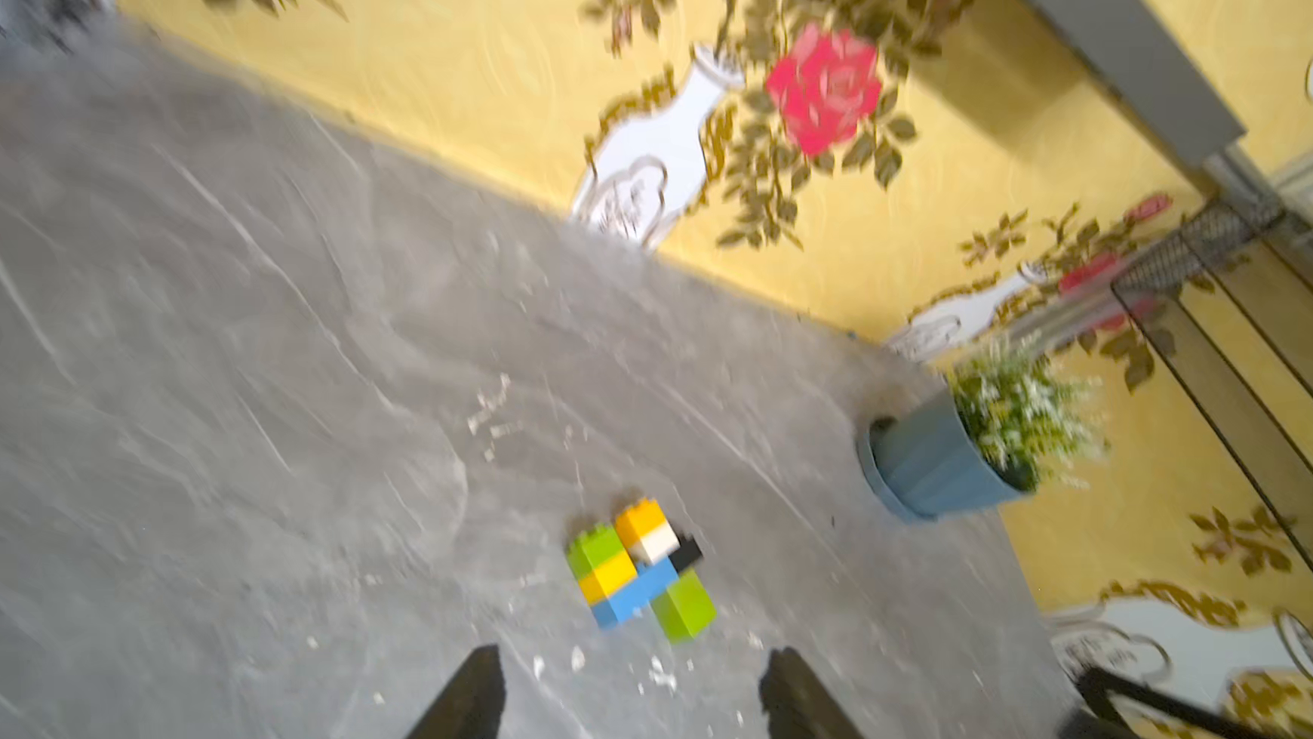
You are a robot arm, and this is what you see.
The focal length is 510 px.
> the green brick located at (684, 608) how wide
Options: 2.7cm | 4.4cm | 7.1cm
4.4cm
> Depth reading at the yellow lego brick located at (614, 574)?
Options: 37.8cm | 55.2cm
37.8cm
> What's the z-distance of the green brick located at (684, 608) from the camera?
Options: 74.4cm | 39.4cm
39.4cm
